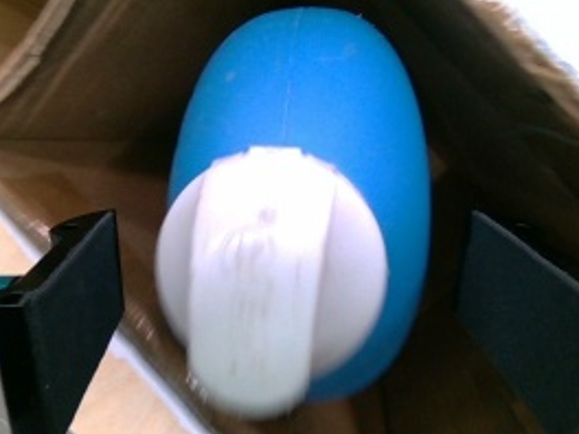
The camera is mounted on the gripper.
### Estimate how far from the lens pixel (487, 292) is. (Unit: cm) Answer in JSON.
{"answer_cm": 9.7}

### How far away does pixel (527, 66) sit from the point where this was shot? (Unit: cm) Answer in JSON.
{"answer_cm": 9.0}

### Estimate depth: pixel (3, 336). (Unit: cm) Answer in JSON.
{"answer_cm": 6.5}

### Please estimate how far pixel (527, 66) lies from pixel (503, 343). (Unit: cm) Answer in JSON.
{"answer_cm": 5.1}

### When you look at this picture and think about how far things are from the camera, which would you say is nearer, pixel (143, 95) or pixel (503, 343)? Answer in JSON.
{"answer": "pixel (503, 343)"}

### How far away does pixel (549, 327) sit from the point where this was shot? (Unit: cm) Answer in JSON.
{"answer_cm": 8.0}

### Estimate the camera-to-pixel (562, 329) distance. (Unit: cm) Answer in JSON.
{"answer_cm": 7.7}

